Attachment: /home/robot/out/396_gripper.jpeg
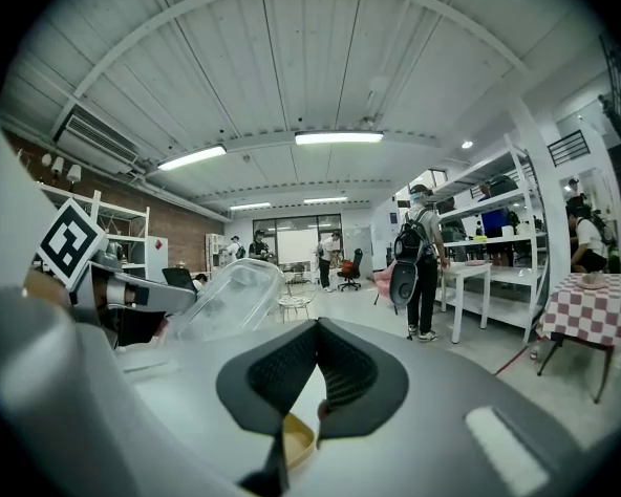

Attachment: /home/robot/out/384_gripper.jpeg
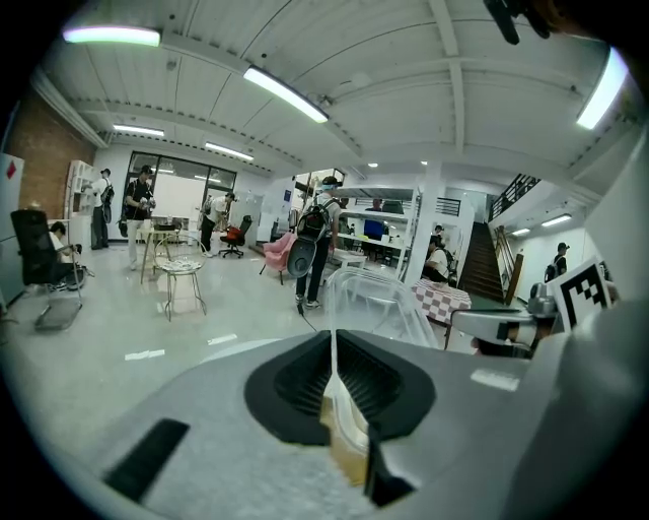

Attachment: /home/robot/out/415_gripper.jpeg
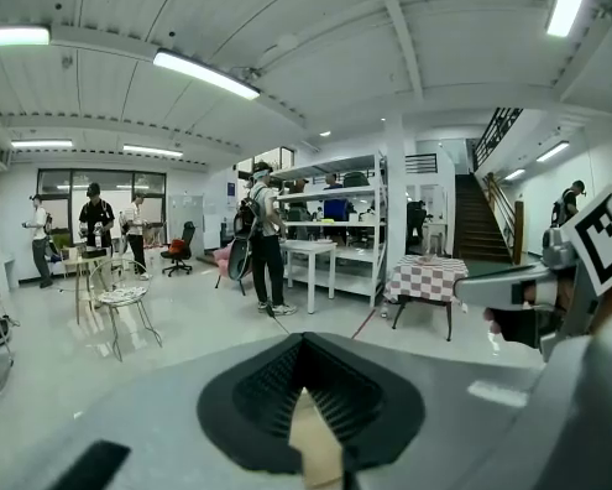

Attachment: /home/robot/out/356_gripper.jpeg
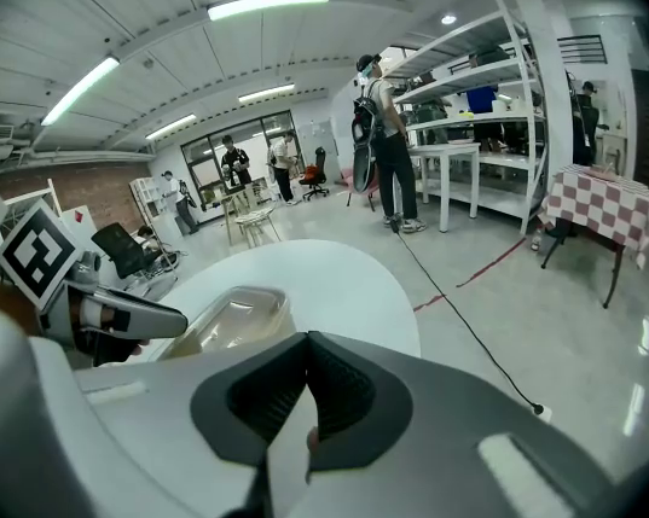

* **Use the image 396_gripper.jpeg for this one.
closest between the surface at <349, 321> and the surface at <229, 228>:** The surface at <349, 321>
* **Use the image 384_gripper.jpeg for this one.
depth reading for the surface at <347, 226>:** 2.81 m
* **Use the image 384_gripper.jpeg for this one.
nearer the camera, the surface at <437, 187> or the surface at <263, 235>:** The surface at <437, 187>
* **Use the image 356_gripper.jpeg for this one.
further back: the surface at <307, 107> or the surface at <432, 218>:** The surface at <307, 107>
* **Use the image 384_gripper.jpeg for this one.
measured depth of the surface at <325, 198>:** 1.84 m
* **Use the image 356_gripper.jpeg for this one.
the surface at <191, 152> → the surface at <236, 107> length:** 1.69 m
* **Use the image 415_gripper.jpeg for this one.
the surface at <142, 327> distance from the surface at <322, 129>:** 3.71 m
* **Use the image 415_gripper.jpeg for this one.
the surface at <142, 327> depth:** 1.44 m
